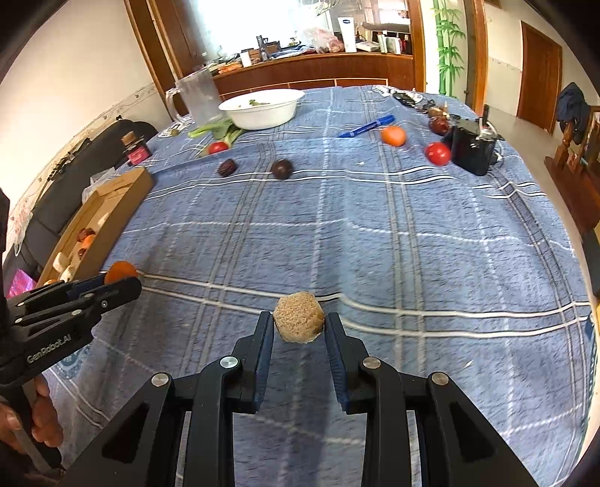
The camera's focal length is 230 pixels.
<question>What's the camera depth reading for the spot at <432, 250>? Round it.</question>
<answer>Roughly 16 centimetres from the viewpoint.</answer>
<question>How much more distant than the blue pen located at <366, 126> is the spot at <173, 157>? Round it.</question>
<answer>It's 8 centimetres farther away.</answer>
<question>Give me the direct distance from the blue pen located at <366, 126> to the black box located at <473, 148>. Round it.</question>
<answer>I get 17 centimetres.</answer>
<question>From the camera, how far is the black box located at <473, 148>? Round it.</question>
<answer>About 18 centimetres.</answer>
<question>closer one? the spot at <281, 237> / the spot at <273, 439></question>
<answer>The spot at <273, 439> is the nearer one.</answer>
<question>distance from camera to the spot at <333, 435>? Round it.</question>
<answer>Its depth is about 10 centimetres.</answer>
